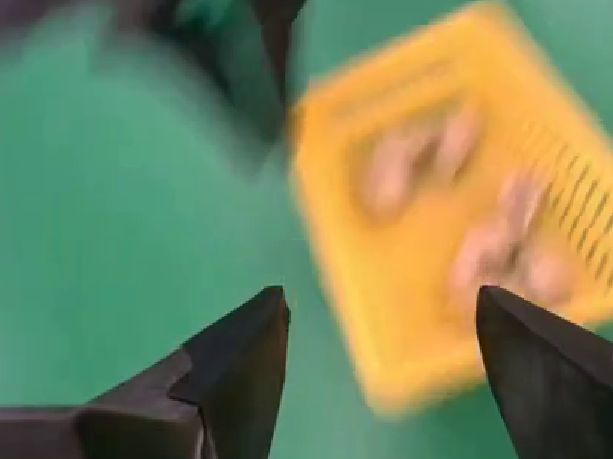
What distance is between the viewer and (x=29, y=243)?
13.57 inches

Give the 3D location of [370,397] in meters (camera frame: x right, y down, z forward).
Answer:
(0.029, 0.074, 0.213)

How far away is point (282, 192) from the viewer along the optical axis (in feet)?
0.924

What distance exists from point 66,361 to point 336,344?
0.164 meters

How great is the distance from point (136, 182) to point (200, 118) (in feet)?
0.202

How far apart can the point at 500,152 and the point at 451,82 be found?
45 millimetres

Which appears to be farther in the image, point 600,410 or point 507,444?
point 507,444

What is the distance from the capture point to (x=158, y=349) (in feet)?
0.870

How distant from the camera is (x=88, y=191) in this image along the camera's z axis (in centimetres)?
34.8

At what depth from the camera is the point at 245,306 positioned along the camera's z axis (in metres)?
0.097

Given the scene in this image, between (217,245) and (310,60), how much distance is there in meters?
0.141

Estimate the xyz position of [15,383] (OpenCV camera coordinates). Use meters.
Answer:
(-0.169, 0.090, 0.291)

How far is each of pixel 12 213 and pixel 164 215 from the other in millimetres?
139

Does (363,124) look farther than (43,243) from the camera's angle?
No

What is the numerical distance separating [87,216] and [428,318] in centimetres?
24.1

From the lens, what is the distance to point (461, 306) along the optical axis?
8.23 inches

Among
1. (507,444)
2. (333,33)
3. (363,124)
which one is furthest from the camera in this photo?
(333,33)

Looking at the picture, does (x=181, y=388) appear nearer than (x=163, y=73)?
Yes

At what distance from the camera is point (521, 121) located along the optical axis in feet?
0.719

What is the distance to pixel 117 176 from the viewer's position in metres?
0.343

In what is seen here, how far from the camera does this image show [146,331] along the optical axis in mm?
274

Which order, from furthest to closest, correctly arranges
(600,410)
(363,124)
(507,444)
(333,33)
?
(333,33), (363,124), (507,444), (600,410)

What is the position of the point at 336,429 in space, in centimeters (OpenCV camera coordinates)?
(1.3, 8.7, 21.0)
